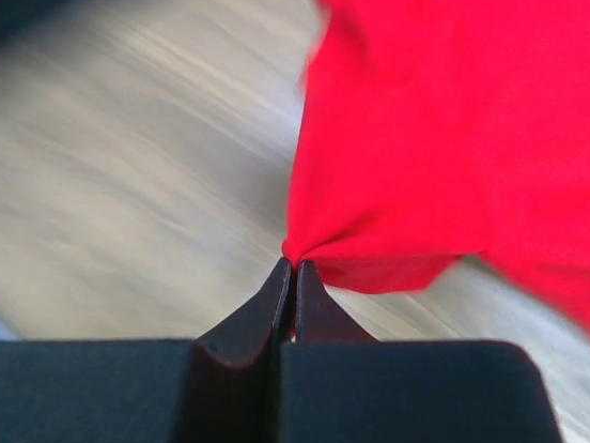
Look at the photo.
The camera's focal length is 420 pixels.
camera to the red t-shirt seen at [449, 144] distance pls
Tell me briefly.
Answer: Roughly 26.5 centimeters from the viewpoint.
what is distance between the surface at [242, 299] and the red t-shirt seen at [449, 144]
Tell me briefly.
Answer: Roughly 18.7 centimeters.
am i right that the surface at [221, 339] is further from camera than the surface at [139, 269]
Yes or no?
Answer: No
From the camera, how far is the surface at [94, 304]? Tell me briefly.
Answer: Somewhere near 36.1 centimeters.
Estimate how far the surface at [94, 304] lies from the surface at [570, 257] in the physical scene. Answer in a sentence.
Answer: The distance is about 35.9 centimeters.
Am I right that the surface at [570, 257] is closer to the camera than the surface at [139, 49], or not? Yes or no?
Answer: Yes
